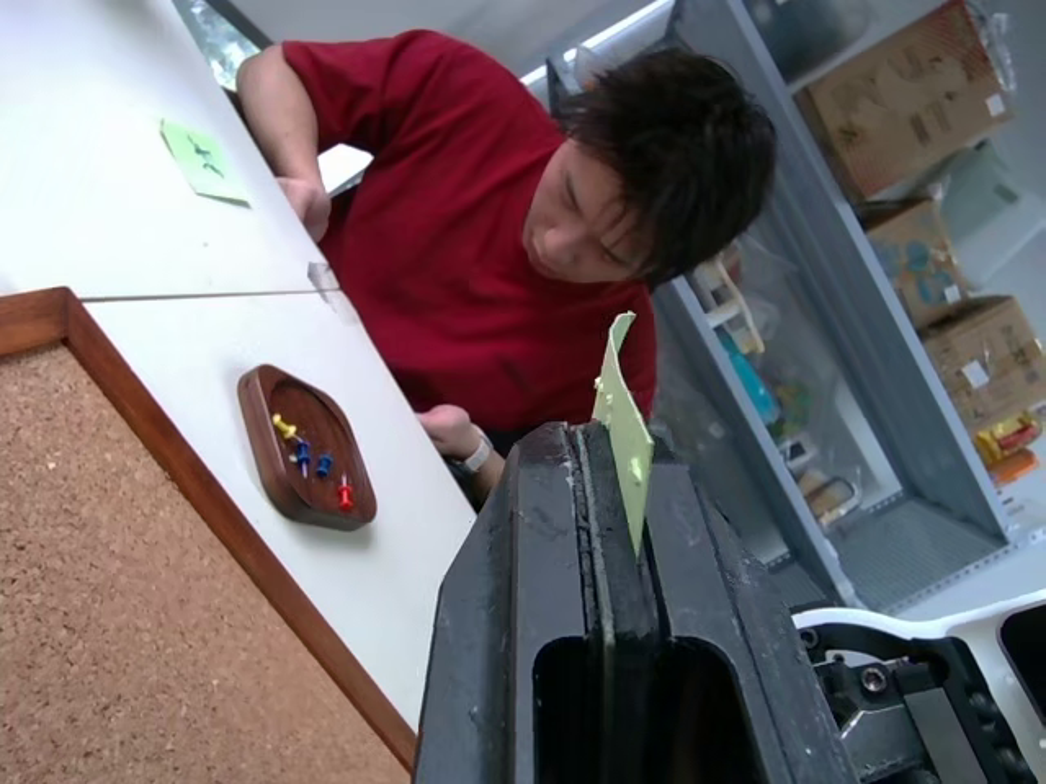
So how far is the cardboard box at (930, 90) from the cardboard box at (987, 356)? 0.422 meters.
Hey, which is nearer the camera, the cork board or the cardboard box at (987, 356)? The cork board.
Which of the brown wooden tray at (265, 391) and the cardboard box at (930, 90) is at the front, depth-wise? The brown wooden tray.
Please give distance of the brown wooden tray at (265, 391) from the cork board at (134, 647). 0.180 meters.
